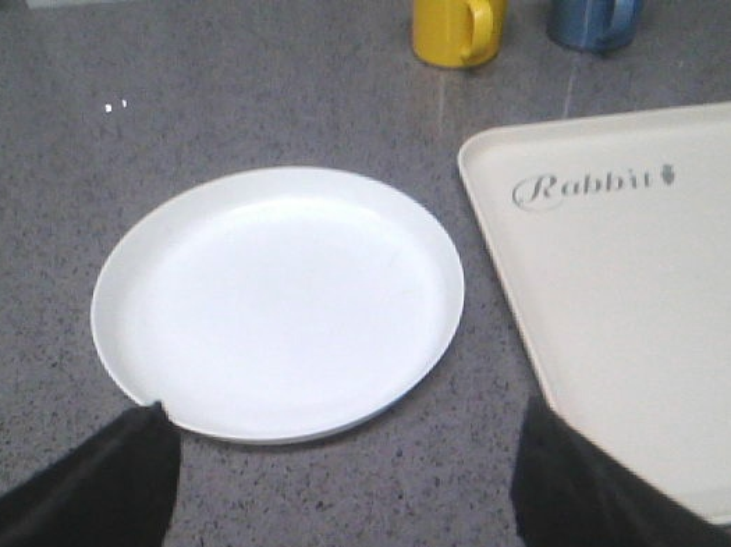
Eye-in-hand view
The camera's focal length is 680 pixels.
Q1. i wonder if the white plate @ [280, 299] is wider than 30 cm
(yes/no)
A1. no

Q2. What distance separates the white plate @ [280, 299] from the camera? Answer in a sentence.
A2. The white plate @ [280, 299] lies at roughly 35.8 cm from the camera.

